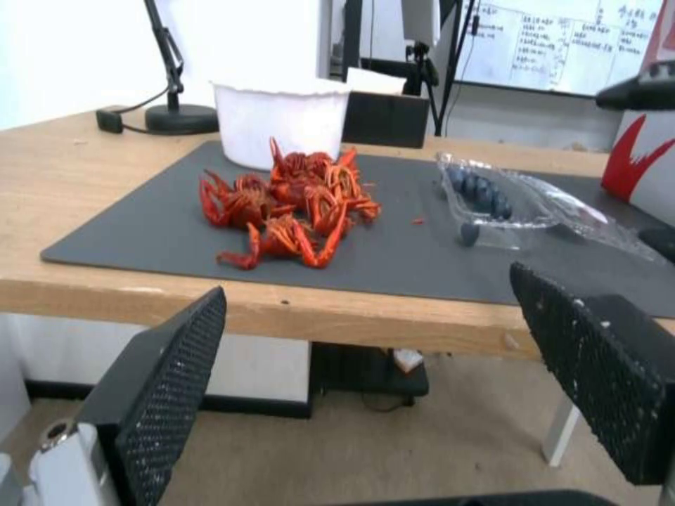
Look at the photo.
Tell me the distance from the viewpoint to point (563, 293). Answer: 0.093 metres.
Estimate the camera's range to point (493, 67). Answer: 2.366 metres.
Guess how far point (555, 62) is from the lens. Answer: 2.346 metres.
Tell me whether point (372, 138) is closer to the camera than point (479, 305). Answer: No.
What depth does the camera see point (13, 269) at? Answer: 0.265 metres.
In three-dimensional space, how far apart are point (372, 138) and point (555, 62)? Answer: 2.327 metres.
